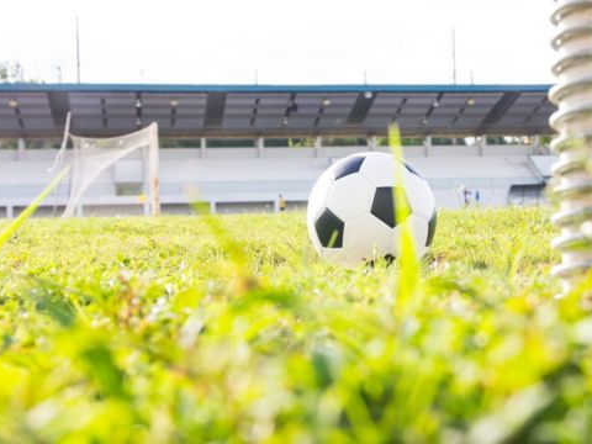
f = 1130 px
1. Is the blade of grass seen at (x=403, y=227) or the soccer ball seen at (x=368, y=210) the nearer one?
The blade of grass.
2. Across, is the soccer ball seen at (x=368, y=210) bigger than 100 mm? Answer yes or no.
Yes.
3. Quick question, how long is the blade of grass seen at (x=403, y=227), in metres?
Approx. 0.154 m.
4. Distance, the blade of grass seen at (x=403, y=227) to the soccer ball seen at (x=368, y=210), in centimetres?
Approx. 92.0 cm.
